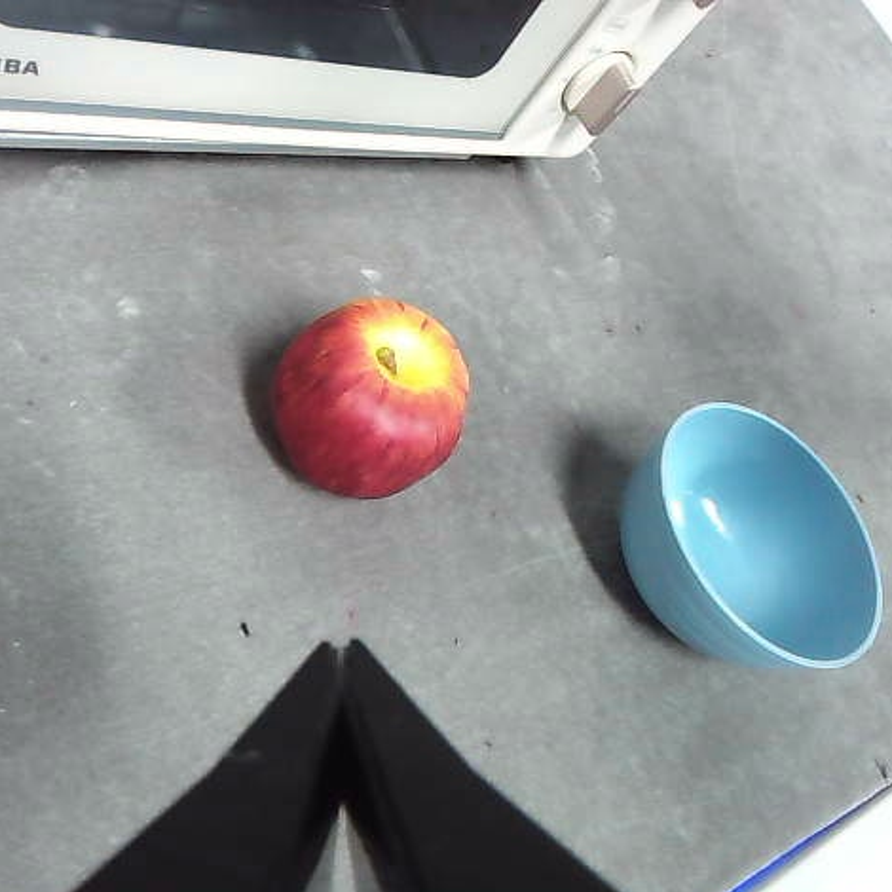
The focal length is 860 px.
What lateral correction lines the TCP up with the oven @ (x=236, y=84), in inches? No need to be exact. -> left: 2 inches
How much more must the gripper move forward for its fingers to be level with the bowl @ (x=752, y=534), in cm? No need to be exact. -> 28 centimeters
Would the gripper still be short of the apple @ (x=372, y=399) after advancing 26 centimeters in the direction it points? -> no
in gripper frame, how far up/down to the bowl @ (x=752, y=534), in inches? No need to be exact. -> down: 4 inches
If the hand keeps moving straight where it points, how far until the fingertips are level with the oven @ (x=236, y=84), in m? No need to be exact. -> 0.28 meters
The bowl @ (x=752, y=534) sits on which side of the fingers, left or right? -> right
